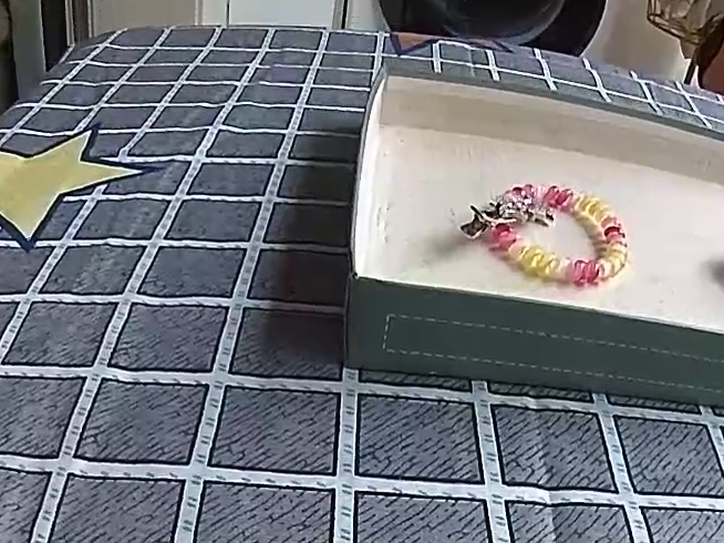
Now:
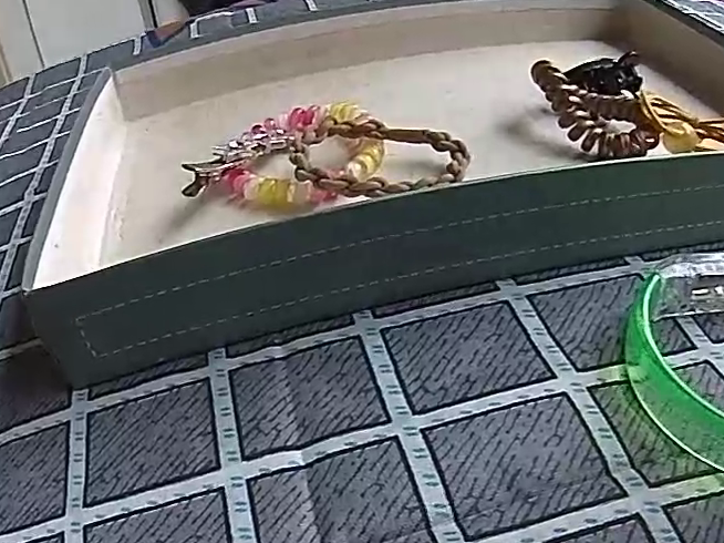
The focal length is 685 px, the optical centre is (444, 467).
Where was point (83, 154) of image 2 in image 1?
[367, 150]
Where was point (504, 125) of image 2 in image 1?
[713, 266]
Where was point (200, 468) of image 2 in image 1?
[466, 478]
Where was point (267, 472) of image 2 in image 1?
[522, 500]
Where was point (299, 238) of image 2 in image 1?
[591, 327]
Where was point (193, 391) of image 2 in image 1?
[458, 410]
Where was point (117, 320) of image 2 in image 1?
[421, 330]
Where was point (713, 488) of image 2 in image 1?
out of view
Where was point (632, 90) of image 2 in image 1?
out of view
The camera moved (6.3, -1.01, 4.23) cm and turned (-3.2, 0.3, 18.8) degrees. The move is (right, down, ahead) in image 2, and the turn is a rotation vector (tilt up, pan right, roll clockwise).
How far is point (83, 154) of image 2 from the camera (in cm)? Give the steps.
In image 1: (367, 150)
Lens distortion: too large to triangulate
Depth by eye ≈ 22.3 cm
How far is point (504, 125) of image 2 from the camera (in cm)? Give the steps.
In image 1: (713, 266)
Lens distortion: too large to triangulate
Depth by eye ≈ 25.1 cm
